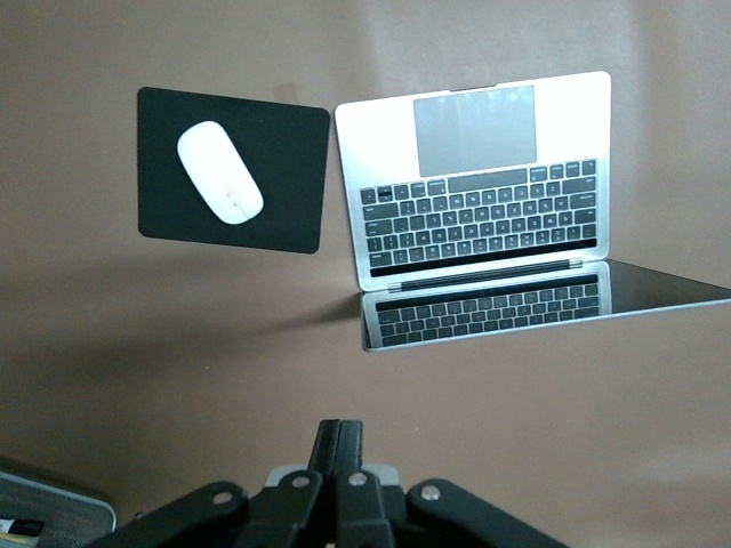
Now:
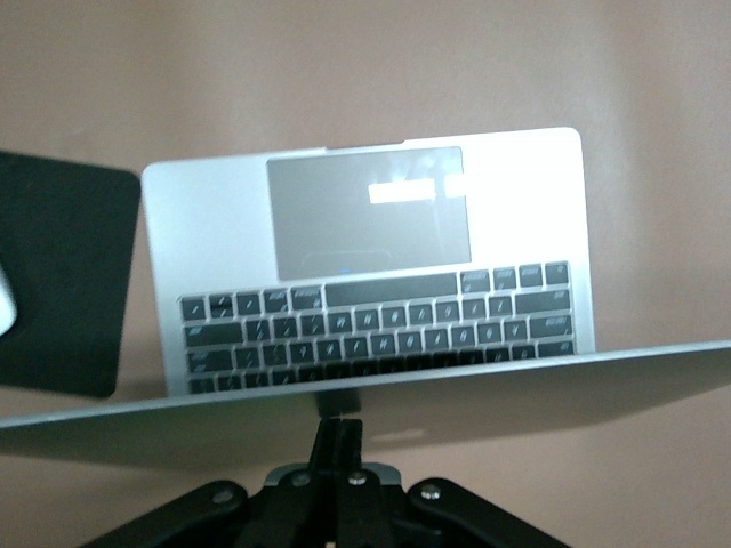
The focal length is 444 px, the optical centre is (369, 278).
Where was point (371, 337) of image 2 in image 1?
[475, 209]
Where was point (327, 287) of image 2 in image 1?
[449, 179]
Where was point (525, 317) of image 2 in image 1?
[568, 195]
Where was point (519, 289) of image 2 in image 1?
[565, 178]
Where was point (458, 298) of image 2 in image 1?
[528, 184]
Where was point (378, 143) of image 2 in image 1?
[481, 84]
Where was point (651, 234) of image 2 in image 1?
[650, 139]
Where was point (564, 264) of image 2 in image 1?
[594, 161]
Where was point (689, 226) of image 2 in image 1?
[675, 133]
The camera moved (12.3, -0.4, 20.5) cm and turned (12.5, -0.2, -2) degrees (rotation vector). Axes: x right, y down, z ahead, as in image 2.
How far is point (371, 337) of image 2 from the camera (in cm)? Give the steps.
In image 1: (475, 209)
Lens distortion: small
With the camera's turn undone = (475, 209) rotated by (-12.5, 0.2, 2) degrees = (476, 310)
Parallax in x = 476 - 371 = 105 px
Pixels from centre = 476 - 369 = 107 px
Depth = (focal length × move right - pixels from centre × move ahead) / parallax = (444 × 12.3 - 107 × 20.5) / 105 = (5461.2 - 2193.5) / 105 = 3267.7 / 105 = 31.1 cm
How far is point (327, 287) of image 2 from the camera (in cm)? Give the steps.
In image 1: (449, 179)
Lens distortion: small
With the camera's turn undone = (449, 179) rotated by (-12.5, 0.2, 2) degrees = (450, 280)
Parallax in x = 450 - 327 = 123 px
Pixels from centre = 450 - 369 = 81 px
Depth = (focal length × move right - pixels from centre × move ahead) / parallax = (444 × 12.3 - 81 × 20.5) / 123 = (5461.2 - 1660.5) / 123 = 3800.7 / 123 = 30.9 cm
